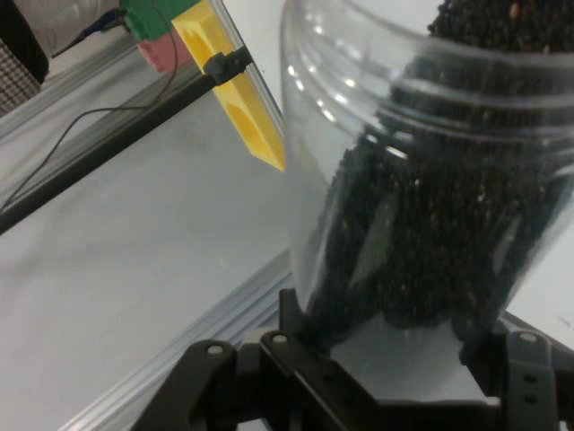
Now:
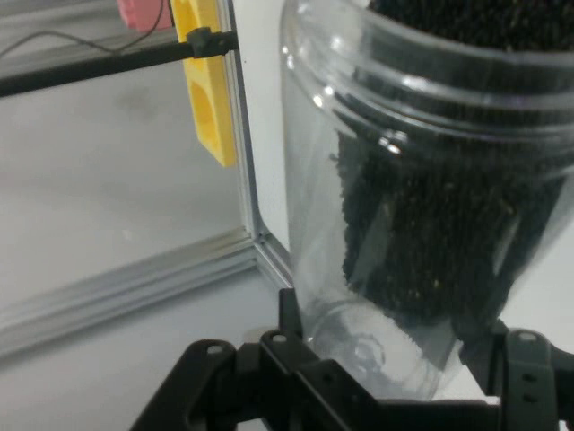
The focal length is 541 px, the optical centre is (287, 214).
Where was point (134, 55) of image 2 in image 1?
[164, 105]
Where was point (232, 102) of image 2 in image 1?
[268, 110]
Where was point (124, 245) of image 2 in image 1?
[222, 274]
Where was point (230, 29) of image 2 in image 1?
[240, 44]
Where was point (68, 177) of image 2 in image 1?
[154, 229]
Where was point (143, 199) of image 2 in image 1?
[224, 226]
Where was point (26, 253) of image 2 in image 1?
[142, 310]
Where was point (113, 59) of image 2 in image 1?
[148, 114]
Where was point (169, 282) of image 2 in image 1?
[271, 294]
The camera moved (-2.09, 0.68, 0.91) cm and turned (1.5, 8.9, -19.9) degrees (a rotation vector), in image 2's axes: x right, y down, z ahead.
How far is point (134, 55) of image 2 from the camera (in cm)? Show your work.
Same point in image 1: (164, 105)
Lens distortion: small
Without the rotation = (164, 105) rotated by (-1.5, -8.9, 19.9) degrees = (119, 64)
Disparity in x = 119 - 134 = -15 px
Pixels from centre = 119 - 287 = -168 px
Depth = (focal length * move right - pixels from centre * move ahead) / disparity = (541 * (-2.09) - (-168) * 0.91) / (-15) = (-1130.69 - (-152.88)) / (-15) = -977.81 / (-15) = 65.2 cm
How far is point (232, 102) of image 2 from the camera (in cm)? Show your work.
Same point in image 1: (268, 110)
Lens distortion: small
Without the rotation = (268, 110) rotated by (-1.5, -8.9, 19.9) degrees = (219, 108)
Disparity in x = 219 - 232 = -13 px
Pixels from centre = 219 - 287 = -68 px
Depth = (focal length * move right - pixels from centre * move ahead) / disparity = (541 * (-2.09) - (-68) * 0.91) / (-13) = (-1130.69 - (-61.88)) / (-13) = -1068.81 / (-13) = 82.2 cm
